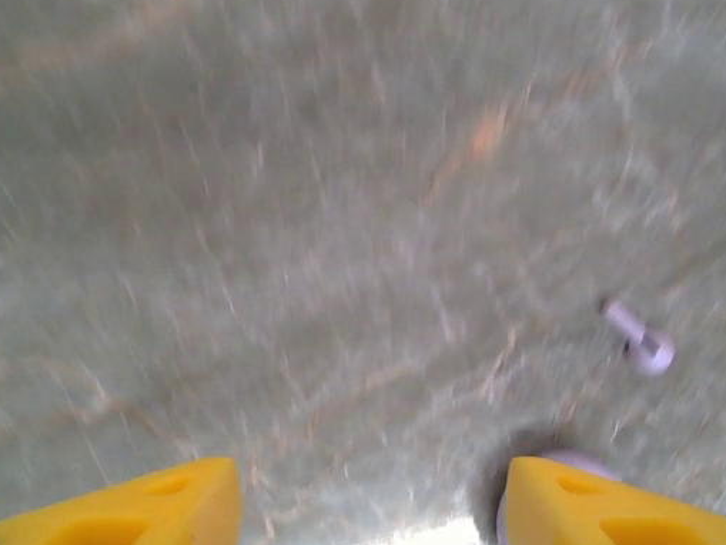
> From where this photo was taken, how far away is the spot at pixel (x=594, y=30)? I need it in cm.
21.5 centimeters or so.
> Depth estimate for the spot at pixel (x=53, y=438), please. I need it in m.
0.168 meters from the camera.
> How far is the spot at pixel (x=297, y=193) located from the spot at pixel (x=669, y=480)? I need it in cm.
Roughly 18.6 centimeters.
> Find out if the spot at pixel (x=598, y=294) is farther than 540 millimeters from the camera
No
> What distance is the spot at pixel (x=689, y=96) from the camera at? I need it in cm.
About 22.7 centimeters.
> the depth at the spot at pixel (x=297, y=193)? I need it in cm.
Somewhere near 18.6 centimeters.
